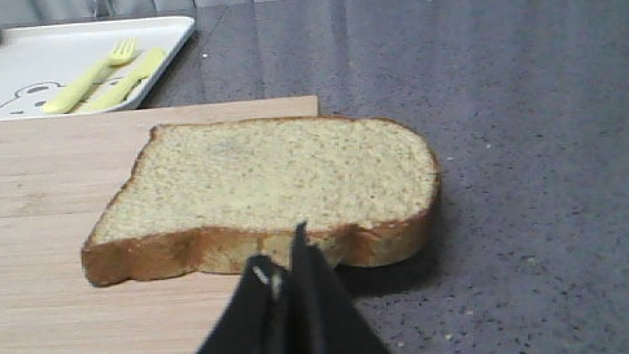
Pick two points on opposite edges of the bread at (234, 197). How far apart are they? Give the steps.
Actual span ~ 13.9 cm
Edges: (108, 207), (439, 183)
Apparent span = sqrt((439 - 108)**2 + (207 - 183)**2) = 332 px
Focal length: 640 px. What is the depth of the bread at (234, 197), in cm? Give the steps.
Depth = focal length * actual span / apparent span = 640 * 13.9 / 332 = 26.8 cm
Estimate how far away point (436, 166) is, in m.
0.28
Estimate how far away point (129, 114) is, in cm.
41.6
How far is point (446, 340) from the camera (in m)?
0.23
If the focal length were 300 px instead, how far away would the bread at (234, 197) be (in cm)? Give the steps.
Depth = focal length * actual span / apparent span = 300 * 13.9 / 332 = 12.6 cm
